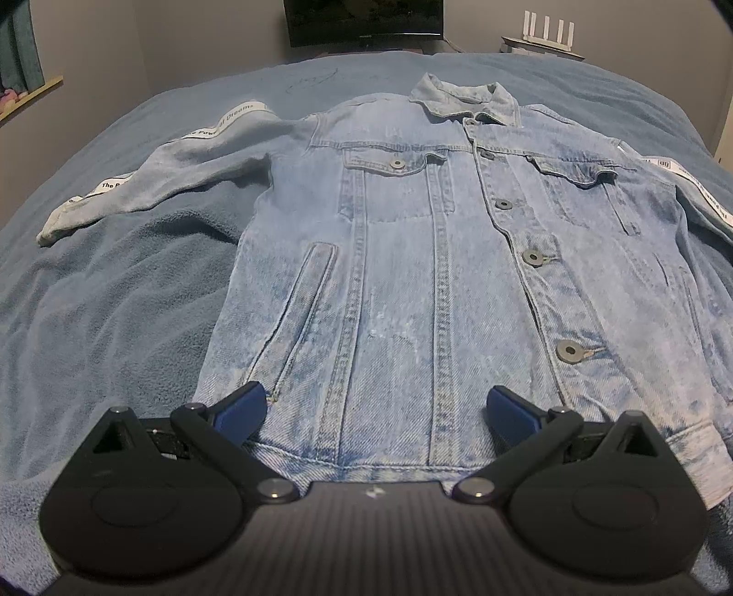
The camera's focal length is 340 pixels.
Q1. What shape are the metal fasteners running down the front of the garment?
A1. They are round, like small discs.

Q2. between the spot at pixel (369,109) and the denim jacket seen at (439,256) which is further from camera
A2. the spot at pixel (369,109)

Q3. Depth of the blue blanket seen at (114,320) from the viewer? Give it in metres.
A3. 0.248 meters

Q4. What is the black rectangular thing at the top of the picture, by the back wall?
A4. A flat-screen TV or monitor

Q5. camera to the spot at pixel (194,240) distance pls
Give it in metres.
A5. 0.305 meters

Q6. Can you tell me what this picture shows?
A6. A light-blue denim jacket lies spread out on a fuzzy blue-grey blanket, with a black two-fingered gripper in the foreground and a dark screen near the grey wall behind.

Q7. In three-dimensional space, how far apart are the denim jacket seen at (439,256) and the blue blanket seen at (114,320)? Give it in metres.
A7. 0.297 meters

